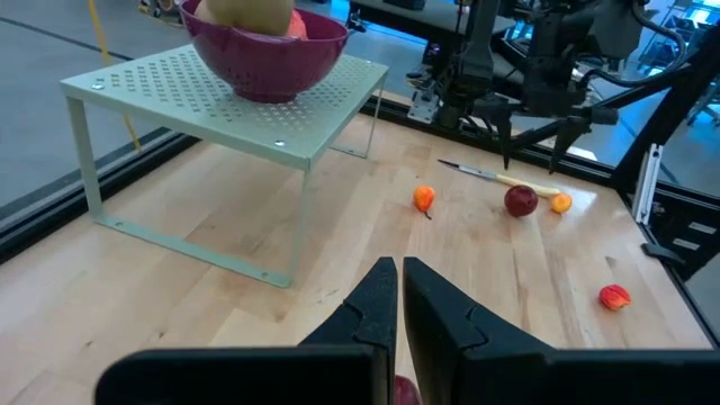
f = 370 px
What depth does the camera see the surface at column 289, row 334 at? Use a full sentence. The surface at column 289, row 334 is at a depth of 33.1 cm.
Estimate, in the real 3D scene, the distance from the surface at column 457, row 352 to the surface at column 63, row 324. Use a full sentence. The actual distance between the surface at column 457, row 352 and the surface at column 63, row 324 is close to 36.0 cm.
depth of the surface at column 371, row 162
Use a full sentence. Measured from the camera, the surface at column 371, row 162 is 61.3 cm away.
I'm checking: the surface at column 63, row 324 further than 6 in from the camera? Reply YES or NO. YES
